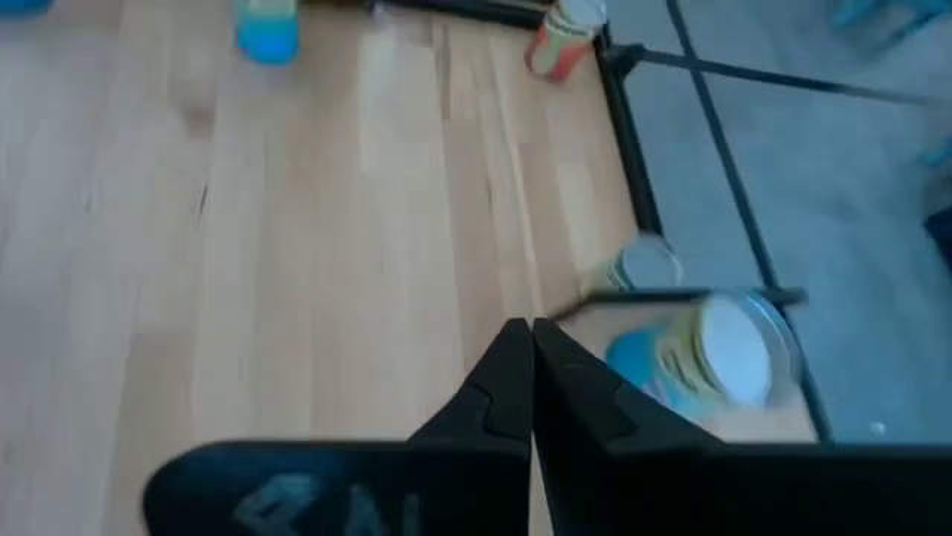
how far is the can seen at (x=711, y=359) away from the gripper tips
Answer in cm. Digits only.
19.1
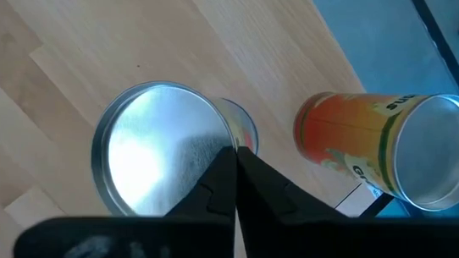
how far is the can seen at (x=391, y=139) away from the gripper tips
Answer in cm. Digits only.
10.5
